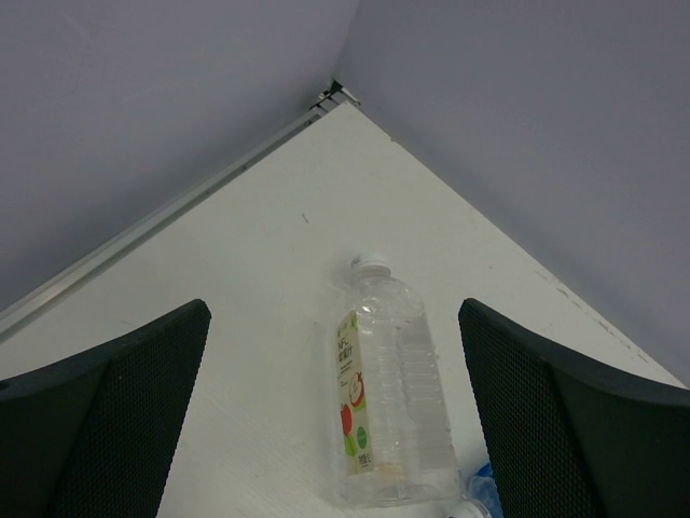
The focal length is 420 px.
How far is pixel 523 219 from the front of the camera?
24.27 inches

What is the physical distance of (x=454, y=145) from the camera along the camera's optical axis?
0.61m

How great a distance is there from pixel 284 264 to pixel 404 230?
172mm

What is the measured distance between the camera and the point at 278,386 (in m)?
0.39

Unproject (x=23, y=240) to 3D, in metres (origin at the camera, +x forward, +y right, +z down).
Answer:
(0.340, -0.269, -0.018)

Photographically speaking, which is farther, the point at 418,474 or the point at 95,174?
the point at 95,174

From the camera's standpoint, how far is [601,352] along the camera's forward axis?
1.857 feet

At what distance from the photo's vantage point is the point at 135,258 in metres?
0.40

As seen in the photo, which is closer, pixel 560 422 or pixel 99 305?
pixel 560 422

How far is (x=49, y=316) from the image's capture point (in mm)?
346

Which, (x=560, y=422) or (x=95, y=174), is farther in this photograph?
(x=95, y=174)

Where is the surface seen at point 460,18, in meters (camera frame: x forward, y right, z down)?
(0.501, 0.131, -0.293)

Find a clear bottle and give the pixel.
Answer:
[398, 390]

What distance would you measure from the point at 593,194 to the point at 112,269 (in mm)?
565

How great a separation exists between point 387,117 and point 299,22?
0.695 feet

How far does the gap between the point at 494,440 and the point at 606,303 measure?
604mm

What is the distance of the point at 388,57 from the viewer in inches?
22.80

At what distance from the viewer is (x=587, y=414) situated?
0.07 meters
